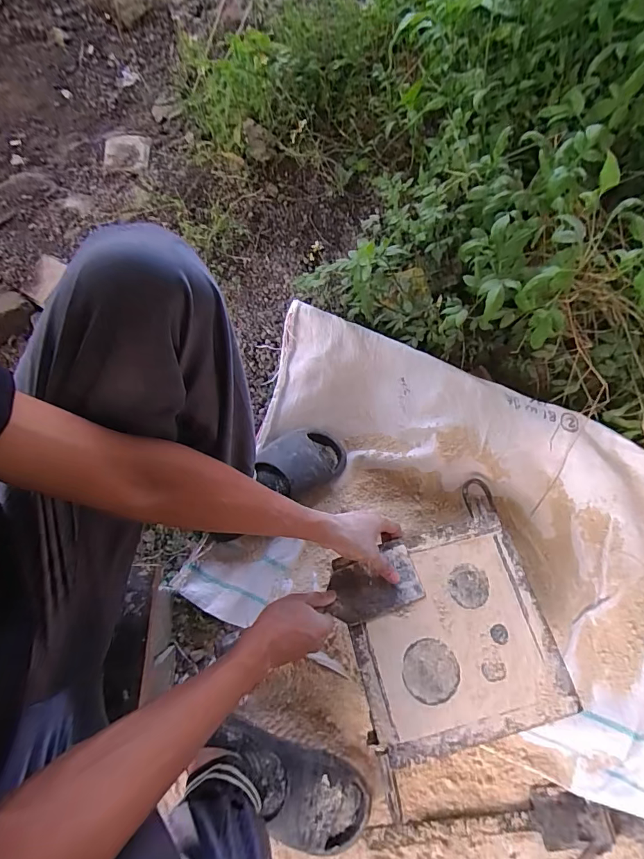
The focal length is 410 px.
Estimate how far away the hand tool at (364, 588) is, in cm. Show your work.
Edge pixels: (327, 608), (417, 574)
Real size across the view ≈ 12.7 cm
Size in the image = sqrt((417 - 327)^2 + (608 - 574)^2) = 96 px
Depth = focal length * real size / size in the image = 410 * 12.7 / 96 = 54.2 cm
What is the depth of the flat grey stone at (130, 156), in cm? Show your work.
Edge pixels: (104, 153), (150, 153)
Real size across the view ≈ 10.4 cm
Size in the image = 150 - 104 = 46 px
Depth = focal length * real size / size in the image = 410 * 10.4 / 46 = 92.7 cm
